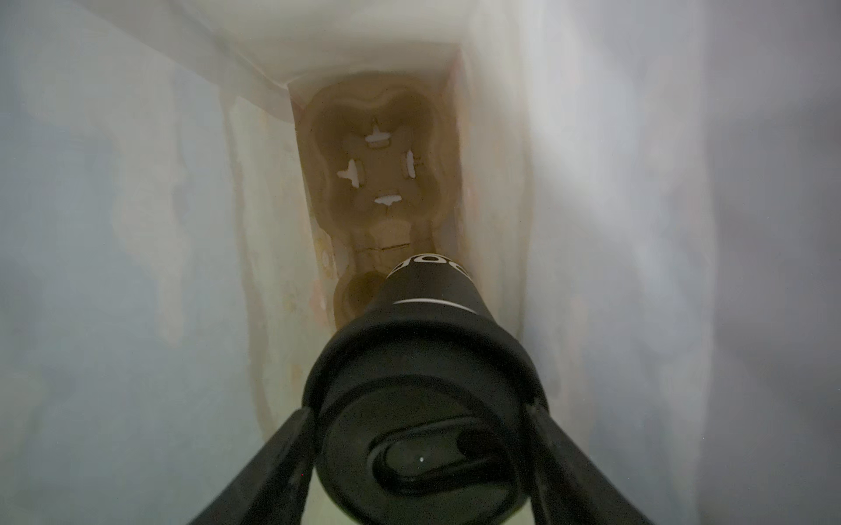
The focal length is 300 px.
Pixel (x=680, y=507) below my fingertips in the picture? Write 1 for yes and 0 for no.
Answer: 1
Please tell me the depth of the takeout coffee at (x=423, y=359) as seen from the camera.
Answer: 8.0 cm
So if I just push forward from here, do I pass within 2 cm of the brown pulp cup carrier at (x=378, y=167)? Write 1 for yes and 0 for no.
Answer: 0
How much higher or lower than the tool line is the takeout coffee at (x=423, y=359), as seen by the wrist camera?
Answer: Up by 2.7 cm
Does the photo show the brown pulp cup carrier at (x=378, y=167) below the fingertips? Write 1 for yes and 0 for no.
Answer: 0
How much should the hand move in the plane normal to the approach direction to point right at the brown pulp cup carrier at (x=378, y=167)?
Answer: Left by 2.8 cm, up by 3.7 cm
